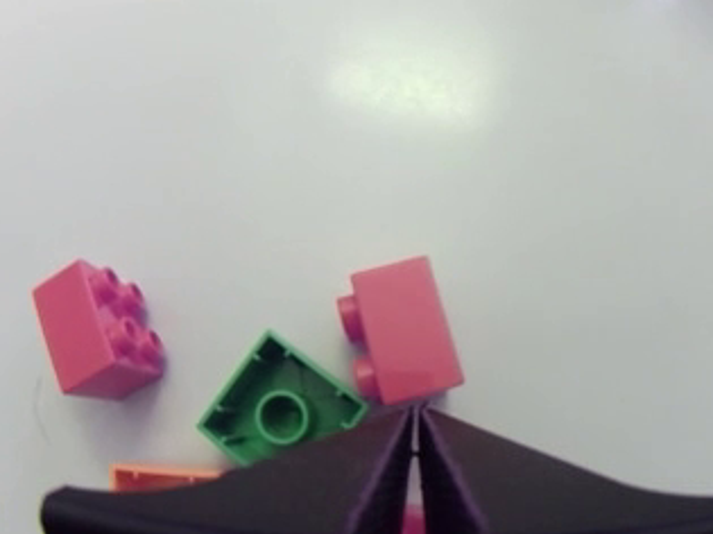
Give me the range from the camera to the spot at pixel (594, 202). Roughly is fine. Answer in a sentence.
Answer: The distance between the lens and the spot at pixel (594, 202) is 16 cm.
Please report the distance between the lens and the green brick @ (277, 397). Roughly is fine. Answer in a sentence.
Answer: The distance between the lens and the green brick @ (277, 397) is 12 cm.
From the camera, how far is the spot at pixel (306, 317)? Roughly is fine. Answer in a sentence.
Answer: Measured from the camera, the spot at pixel (306, 317) is 15 cm away.
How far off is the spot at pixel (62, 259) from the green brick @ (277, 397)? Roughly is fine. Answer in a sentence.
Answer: Between the green brick @ (277, 397) and the spot at pixel (62, 259), the distance is 10 cm.
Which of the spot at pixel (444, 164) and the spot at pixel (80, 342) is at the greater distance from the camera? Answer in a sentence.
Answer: Comparing the spot at pixel (444, 164) with the spot at pixel (80, 342), the object at greater depth is the spot at pixel (444, 164).
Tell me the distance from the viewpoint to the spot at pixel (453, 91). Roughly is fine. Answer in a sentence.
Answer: Seen from the camera, the spot at pixel (453, 91) lies at a depth of 17 cm.
